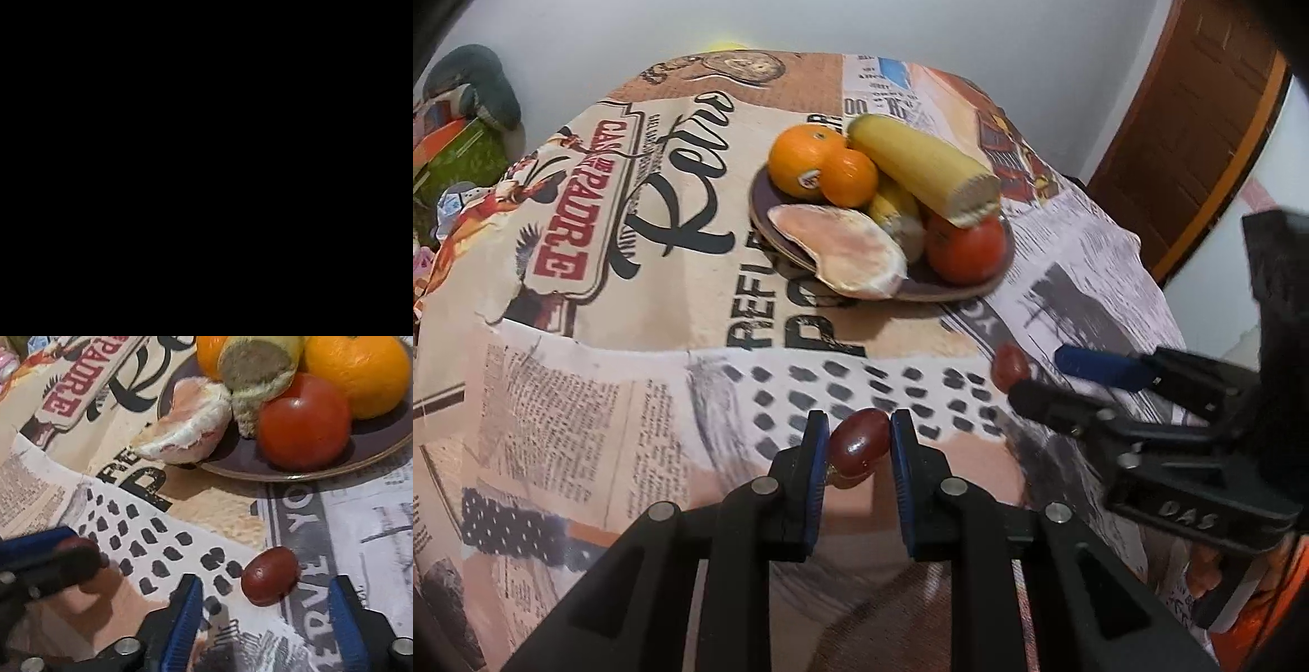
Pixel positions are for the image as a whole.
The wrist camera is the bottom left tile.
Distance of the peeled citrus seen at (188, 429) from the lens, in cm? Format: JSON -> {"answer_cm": 16.7}
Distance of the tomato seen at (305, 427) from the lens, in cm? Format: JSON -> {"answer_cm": 14.1}
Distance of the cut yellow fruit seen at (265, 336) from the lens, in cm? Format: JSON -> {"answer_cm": 12.0}
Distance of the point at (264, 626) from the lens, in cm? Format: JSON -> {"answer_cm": 13.1}
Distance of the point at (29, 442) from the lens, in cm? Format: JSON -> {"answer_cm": 28.9}
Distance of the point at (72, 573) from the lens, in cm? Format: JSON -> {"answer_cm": 13.9}
